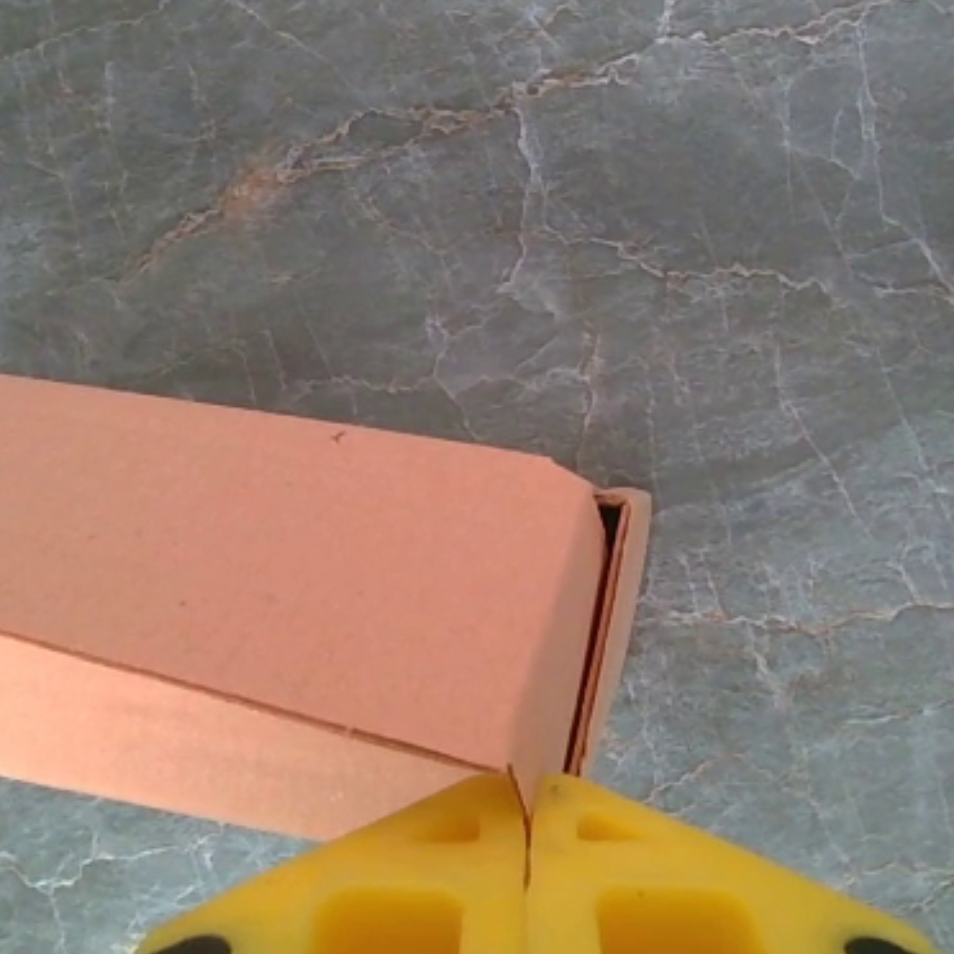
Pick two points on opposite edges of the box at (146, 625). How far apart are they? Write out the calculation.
Real span ≈ 4.4 cm
Endpoints: (122, 798), (179, 402)
Apparent span = √((179 − 122)² + (798 − 402)²) = 400 px
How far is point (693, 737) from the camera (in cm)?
20.3
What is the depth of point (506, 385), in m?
0.211
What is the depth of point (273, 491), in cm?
10.7
